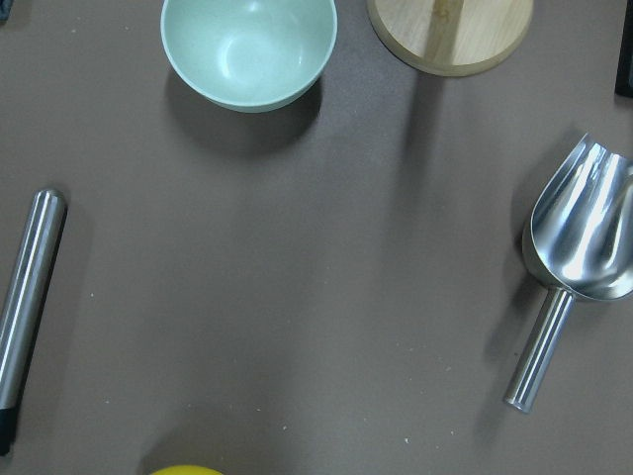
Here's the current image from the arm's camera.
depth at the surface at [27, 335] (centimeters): 35
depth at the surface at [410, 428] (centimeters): 36
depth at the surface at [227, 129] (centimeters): 39
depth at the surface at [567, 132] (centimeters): 40
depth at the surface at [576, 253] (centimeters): 36
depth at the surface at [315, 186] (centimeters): 39
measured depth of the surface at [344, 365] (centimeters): 37
